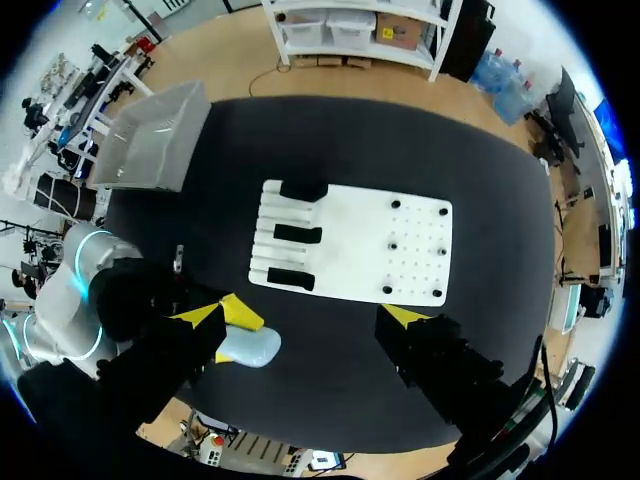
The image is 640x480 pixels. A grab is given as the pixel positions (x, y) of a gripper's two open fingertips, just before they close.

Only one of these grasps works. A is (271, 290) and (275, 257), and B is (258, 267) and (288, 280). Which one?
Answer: A

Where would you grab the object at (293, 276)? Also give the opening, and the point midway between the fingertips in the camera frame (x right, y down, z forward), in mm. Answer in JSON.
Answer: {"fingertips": [[291, 292], [295, 262]], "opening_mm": 42, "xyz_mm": [-19, 61, 285]}

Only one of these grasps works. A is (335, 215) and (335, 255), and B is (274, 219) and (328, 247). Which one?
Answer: B

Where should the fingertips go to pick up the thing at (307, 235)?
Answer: [[297, 250], [302, 220]]

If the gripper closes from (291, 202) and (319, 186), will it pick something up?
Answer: No

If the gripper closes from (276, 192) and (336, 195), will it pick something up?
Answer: Yes

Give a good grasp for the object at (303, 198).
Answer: [[303, 209], [307, 179]]

